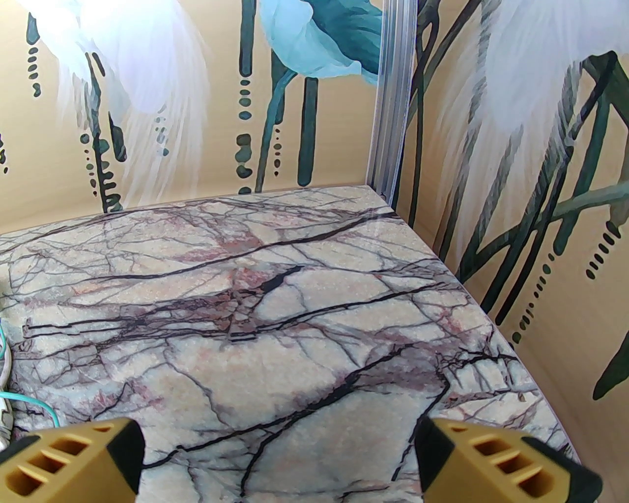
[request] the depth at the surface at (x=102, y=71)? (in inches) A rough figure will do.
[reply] 12 in
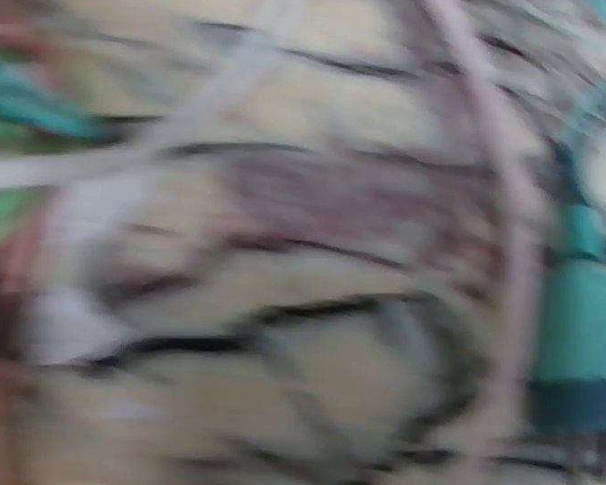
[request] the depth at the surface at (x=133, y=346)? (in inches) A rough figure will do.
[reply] 6 in
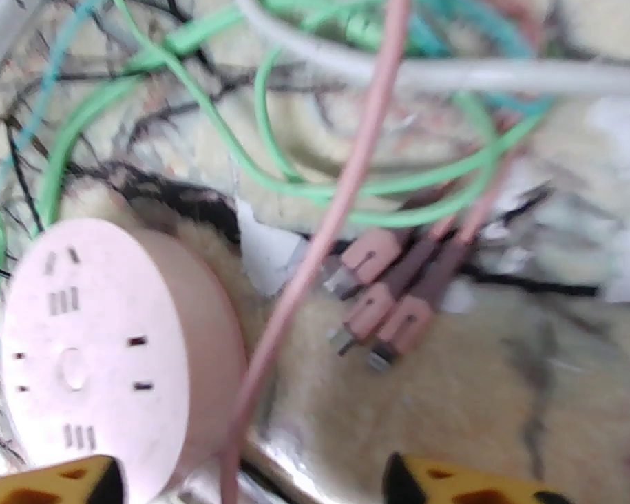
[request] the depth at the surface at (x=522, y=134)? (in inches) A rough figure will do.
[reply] 4 in
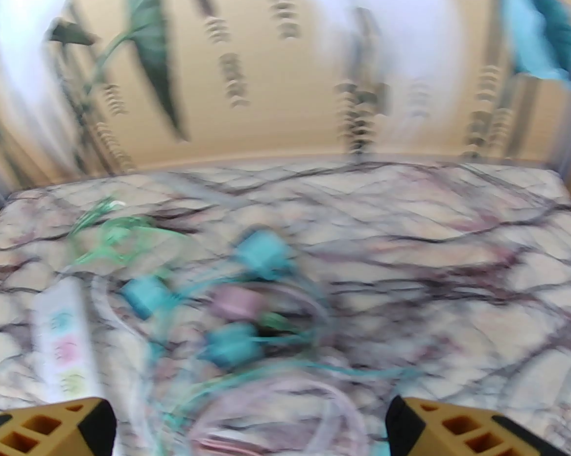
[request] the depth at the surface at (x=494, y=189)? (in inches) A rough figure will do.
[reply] 16 in
